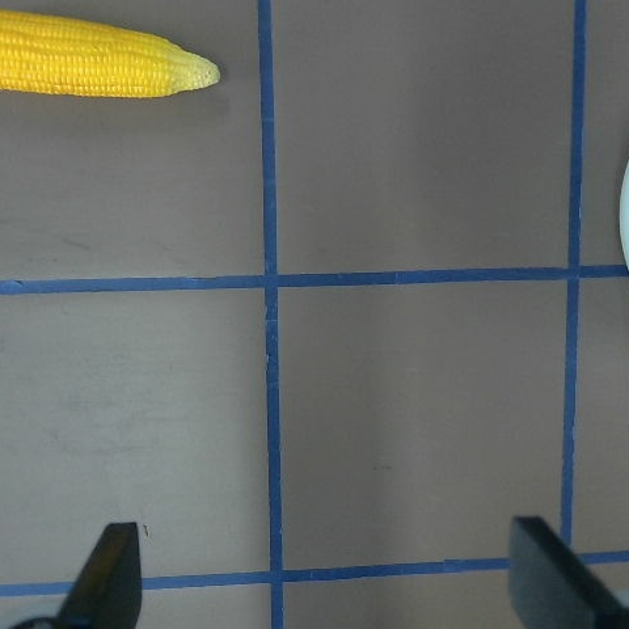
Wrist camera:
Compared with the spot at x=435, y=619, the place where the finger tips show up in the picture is higher.
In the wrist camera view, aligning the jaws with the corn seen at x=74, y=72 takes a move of 146 mm to the left and 194 mm up.
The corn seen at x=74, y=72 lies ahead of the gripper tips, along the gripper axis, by 267 mm.
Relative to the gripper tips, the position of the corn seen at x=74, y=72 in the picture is higher.
